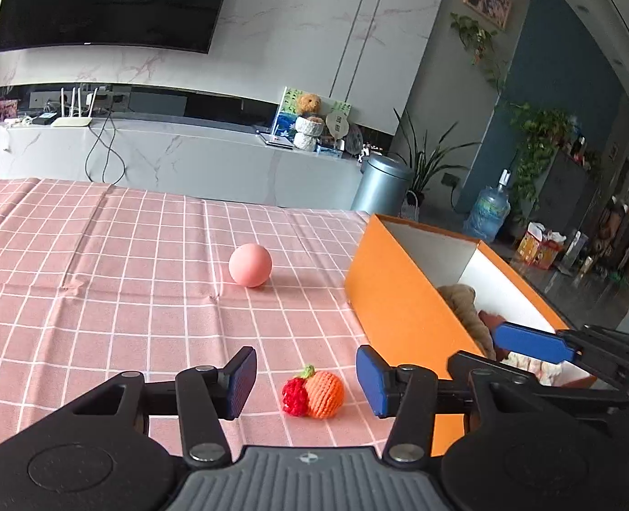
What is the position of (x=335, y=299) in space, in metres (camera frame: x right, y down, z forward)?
(0.027, 0.055, 0.425)

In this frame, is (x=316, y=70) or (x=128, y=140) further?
(x=316, y=70)

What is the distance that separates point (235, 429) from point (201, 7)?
159.7 cm

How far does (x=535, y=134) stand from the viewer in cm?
201.7

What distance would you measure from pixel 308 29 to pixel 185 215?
1.429 m

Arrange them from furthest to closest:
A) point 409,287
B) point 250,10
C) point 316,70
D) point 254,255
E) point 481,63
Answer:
point 481,63 → point 316,70 → point 250,10 → point 254,255 → point 409,287

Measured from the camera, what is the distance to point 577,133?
2.120m

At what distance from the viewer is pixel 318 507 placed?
4.4 cm

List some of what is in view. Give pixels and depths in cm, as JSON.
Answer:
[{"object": "pink ball", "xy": [250, 265], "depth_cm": 37.5}, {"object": "orange box", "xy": [398, 315], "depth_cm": 33.0}, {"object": "knitted fruit toy", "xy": [314, 394], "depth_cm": 25.3}, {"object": "pink checked cloth", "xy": [80, 264], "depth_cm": 33.2}]

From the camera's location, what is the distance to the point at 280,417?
25.6 cm

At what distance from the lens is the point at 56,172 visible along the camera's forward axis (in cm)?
117.5

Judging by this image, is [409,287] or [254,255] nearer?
[409,287]

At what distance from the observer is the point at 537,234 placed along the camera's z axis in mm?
2154

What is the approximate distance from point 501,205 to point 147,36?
2.361 m

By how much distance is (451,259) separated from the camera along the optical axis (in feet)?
1.575

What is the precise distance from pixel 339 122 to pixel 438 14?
0.964 meters

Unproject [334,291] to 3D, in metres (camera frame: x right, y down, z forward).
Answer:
(0.026, 0.047, 0.441)

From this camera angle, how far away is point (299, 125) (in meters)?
1.597
